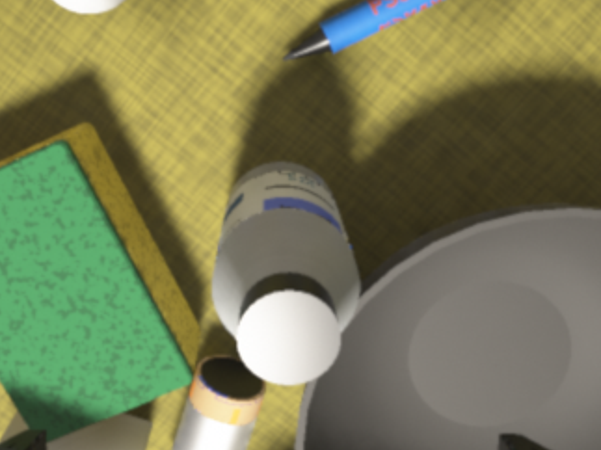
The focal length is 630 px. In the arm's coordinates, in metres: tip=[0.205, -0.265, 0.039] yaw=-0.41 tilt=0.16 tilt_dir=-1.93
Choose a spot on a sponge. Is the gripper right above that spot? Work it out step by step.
Sponge: pixel (58, 283)
Where the gripper would land: (270, 356)
Error right in the picture ≈ -0.084 m
Error up in the picture ≈ -0.008 m (measured in the arm's xy plane; from this camera angle, the point appears above the landing spot)
Picture right, in the arm's axes = (cos(yaw), sin(yaw)) = (cos(-0.41), sin(-0.41)) = (0.917, -0.399)
Picture up, in the arm's axes = (-sin(yaw), cos(yaw)) = (0.399, 0.917)
Move = error right * picture right + error up * picture up = -0.084 * (0.917, -0.399) + (-0.008) * (0.399, 0.917) = (-0.080, 0.026) m
Target = tip + move = (0.205, -0.265) + (-0.080, 0.026) = (0.125, -0.239) m
Distance to move = sqrt((-0.080)^2 + 0.026^2) = 0.084 m
Lined up (within 0.02 m)? 0.084 >= 0.02, so no
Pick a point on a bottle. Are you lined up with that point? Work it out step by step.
Bottle: pixel (285, 272)
Where the gripper would land: (270, 356)
Error right in the picture ≈ 0.004 m
Error up in the picture ≈ 0.020 m
Picture right, in the arm's axes = (cos(yaw), sin(yaw)) = (cos(-0.41), sin(-0.41)) = (0.917, -0.399)
Picture up, in the arm's axes = (-sin(yaw), cos(yaw)) = (0.399, 0.917)
Move = error right * picture right + error up * picture up = 0.004 * (0.917, -0.399) + 0.020 * (0.399, 0.917) = (0.012, 0.017) m
Target = tip + move = (0.205, -0.265) + (0.012, 0.017) = (0.217, -0.248) m
Distance to move = sqrt(0.012^2 + 0.017^2) = 0.021 m
Lined up (within 0.02 m)? 0.021 >= 0.02, so no
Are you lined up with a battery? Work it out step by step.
Battery: pixel (213, 434)
Where the gripper would land: (270, 356)
Error right in the picture ≈ -0.025 m
Error up in the picture ≈ -0.083 m
Picture right, in the arm's axes = (cos(yaw), sin(yaw)) = (cos(-0.41), sin(-0.41)) = (0.917, -0.399)
Picture up, in the arm's axes = (-sin(yaw), cos(yaw)) = (0.399, 0.917)
Move = error right * picture right + error up * picture up = -0.025 * (0.917, -0.399) + (-0.083) * (0.399, 0.917) = (-0.056, -0.066) m
Target = tip + move = (0.205, -0.265) + (-0.056, -0.066) = (0.149, -0.331) m
Distance to move = sqrt((-0.056)^2 + (-0.066)^2) = 0.087 m
Lined up (within 0.02 m)? 0.087 >= 0.02, so no
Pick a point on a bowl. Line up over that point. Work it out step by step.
Bowl: pixel (551, 367)
Where the gripper would land: (270, 356)
Error right in the picture ≈ 0.132 m
Error up in the picture ≈ -0.069 m
Picture right, in the arm's axes = (cos(yaw), sin(yaw)) = (cos(-0.41), sin(-0.41)) = (0.917, -0.399)
Picture up, in the arm's axes = (-sin(yaw), cos(yaw)) = (0.399, 0.917)
Move = error right * picture right + error up * picture up = 0.132 * (0.917, -0.399) + (-0.069) * (0.399, 0.917) = (0.094, -0.116) m
Target = tip + move = (0.205, -0.265) + (0.094, -0.116) = (0.299, -0.381) m
Distance to move = sqrt(0.094^2 + (-0.116)^2) = 0.149 m
Already lined up (within 0.02 m)? 0.149 >= 0.02, so no
